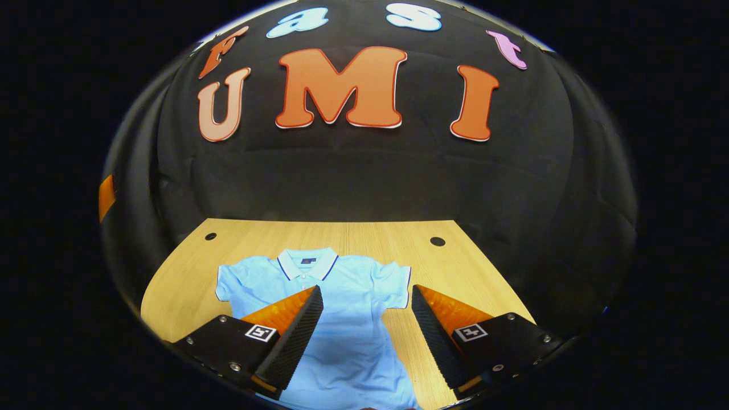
1. Camera-to-spot at pixel (352, 131) range, in mm?
456 mm
2. Camera distance of the spot at pixel (443, 111), in mm?
422 mm
3. depth from camera for the spot at pixel (221, 215)
Answer in mm.
591 mm
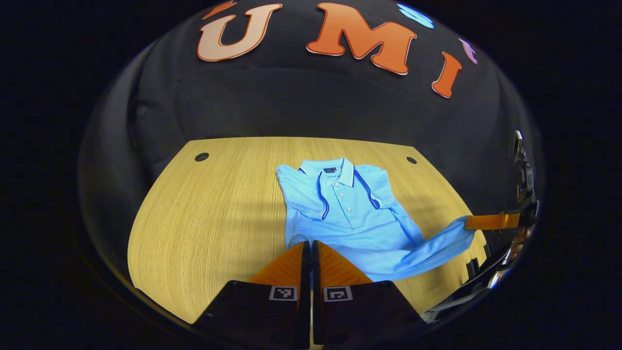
4. Camera-to-spot at pixel (396, 142) range, in mm?
661 mm
5. Camera distance of the spot at pixel (228, 87), in mm?
384 mm
6. depth from camera for the spot at pixel (292, 128)
Answer in mm.
561 mm
